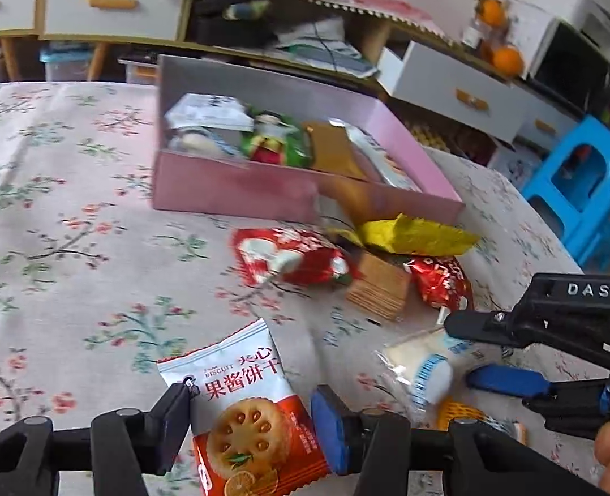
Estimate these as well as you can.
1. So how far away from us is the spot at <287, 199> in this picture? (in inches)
11.4 inches
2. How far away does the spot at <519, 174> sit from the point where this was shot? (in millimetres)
1443 millimetres
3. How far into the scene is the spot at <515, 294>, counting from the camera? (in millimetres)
354 millimetres
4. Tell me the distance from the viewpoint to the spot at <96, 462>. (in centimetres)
6.8 centimetres
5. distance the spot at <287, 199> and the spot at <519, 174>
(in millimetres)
1447 millimetres
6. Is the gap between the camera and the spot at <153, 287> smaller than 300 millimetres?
Yep
